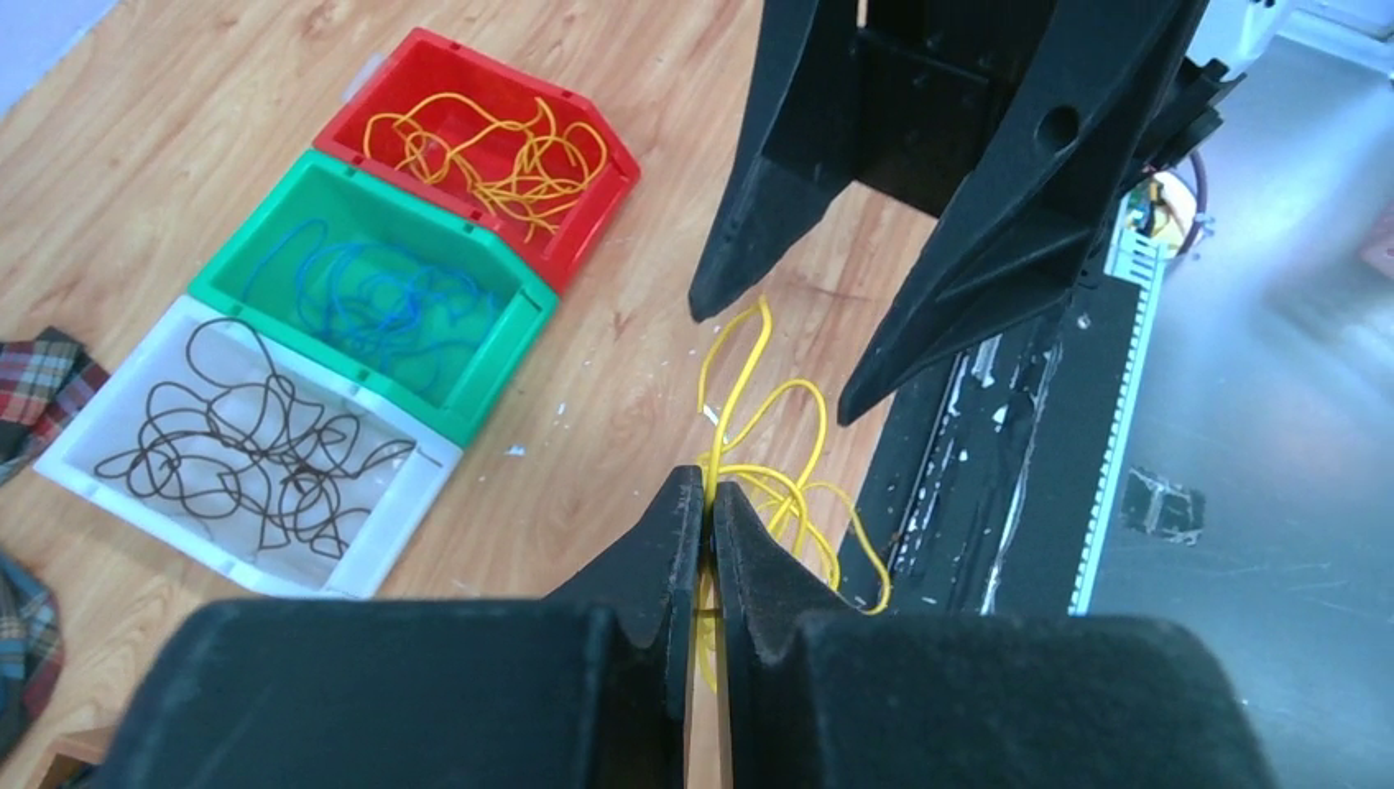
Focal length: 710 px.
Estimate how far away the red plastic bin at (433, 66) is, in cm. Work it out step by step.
Physical size ≈ 18.5 cm
Opposite edges: (372, 76), (610, 219)
Size in pixels = √((610 − 372)² + (219 − 76)²) = 278 px
Depth = focal length × physical size ÷ size in pixels = 710 × 18.5 ÷ 278 = 47.2 cm
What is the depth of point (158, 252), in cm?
50.9
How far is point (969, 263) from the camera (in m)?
0.17
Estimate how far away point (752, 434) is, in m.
0.50
